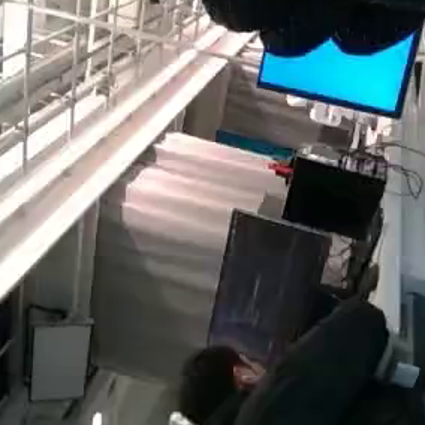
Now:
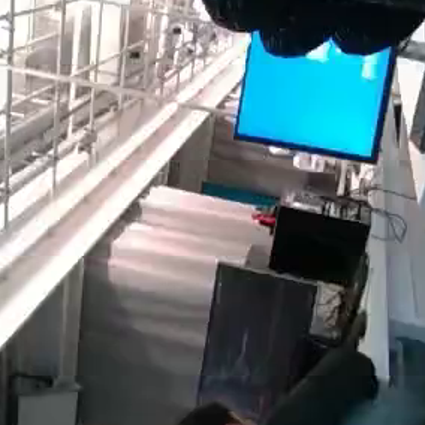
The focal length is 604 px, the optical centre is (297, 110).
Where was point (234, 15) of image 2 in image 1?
on the gripper
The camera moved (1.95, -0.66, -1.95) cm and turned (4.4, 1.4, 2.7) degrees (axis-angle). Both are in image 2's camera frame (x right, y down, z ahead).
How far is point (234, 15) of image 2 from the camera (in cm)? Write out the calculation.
Same point in image 1: it moves with the camera, so can't triangulate
Depth by eye ~ 10.8 cm
